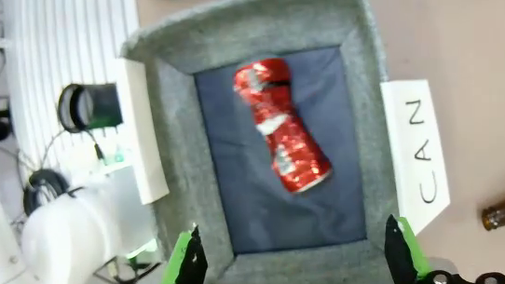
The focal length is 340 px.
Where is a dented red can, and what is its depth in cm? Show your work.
Position in the image: (281, 137)
Edge pixels: (254, 62), (309, 187)
Apparent size = sqrt((309 - 254)^2 + (187 - 62)^2) = 137 px
Real size ≈ 13.7 cm
Distance from the camera = focal length * real size / apparent size = 340 * 13.7 / 137 = 34.0 cm
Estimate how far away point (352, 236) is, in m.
0.366
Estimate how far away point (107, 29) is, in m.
0.534
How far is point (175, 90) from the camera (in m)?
0.347
